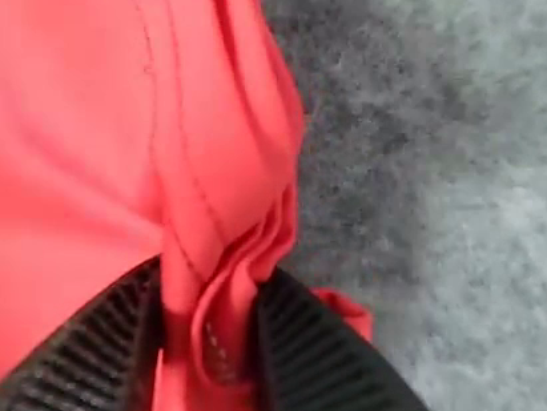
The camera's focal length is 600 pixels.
Q: If you stretched a string from the surface at (244, 108) straight to the surface at (479, 393), how long would it be in inches? Number only.
A: 3.7
Q: If you stretched a string from the surface at (124, 158) straight to the surface at (248, 252), how long would it be in inches? Number only.
A: 1.7
Q: If you stretched a string from the surface at (284, 93) straight to the surface at (68, 208), how long would it be in inches? Number only.
A: 2.6
Q: Are the camera and the surface at (479, 393) separated by more than 10 inches?
A: No
